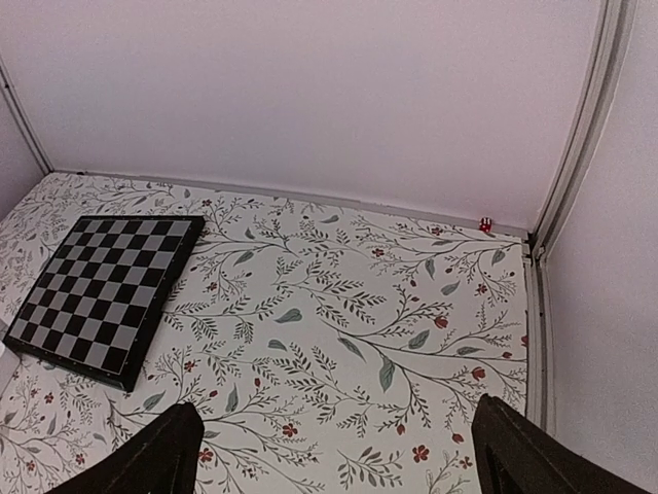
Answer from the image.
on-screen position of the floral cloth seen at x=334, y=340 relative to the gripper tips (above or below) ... above
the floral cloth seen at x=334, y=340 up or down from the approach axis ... down
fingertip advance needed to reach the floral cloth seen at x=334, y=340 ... 0.232 metres
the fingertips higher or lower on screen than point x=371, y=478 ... higher
